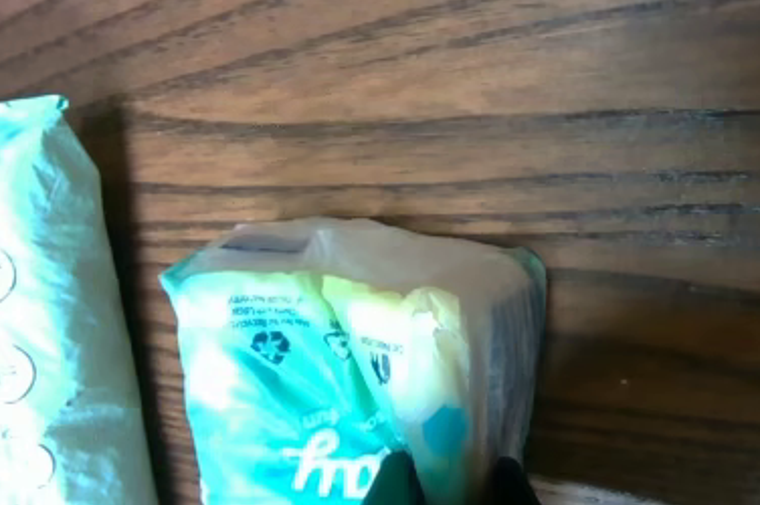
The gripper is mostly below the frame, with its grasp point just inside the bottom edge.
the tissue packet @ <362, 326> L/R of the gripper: left
